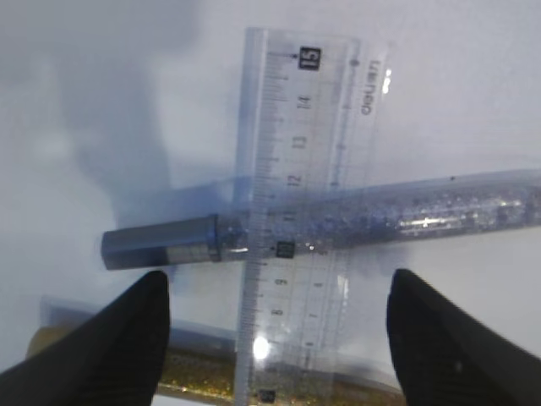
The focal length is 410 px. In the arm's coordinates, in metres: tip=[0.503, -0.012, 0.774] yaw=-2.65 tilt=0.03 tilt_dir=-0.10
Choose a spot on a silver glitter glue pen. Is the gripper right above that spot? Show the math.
Silver glitter glue pen: pixel (496, 202)
Going straight down, the gripper lands at: (278, 287)
Offset right in the image ≈ 0.059 m
Offset up in the image ≈ 0.030 m
Image right, in the arm's axes = (cos(yaw), sin(yaw)) = (cos(-2.65), sin(-2.65)) = (-0.882, -0.472)
Image up, in the arm's axes = (-sin(yaw), cos(yaw)) = (0.472, -0.882)
Move = offset right × image right + offset up × image up = 0.059 × (-0.882, -0.472) + 0.030 × (0.472, -0.882) = (-0.038, -0.054) m
New position = tip + move = (0.503, -0.012) + (-0.038, -0.054) = (0.465, -0.066) m
Length of the move = √((-0.038)² + (-0.054)²) = 0.066 m
Lined up (within 0.02 m)? 0.066 ≥ 0.02, so no
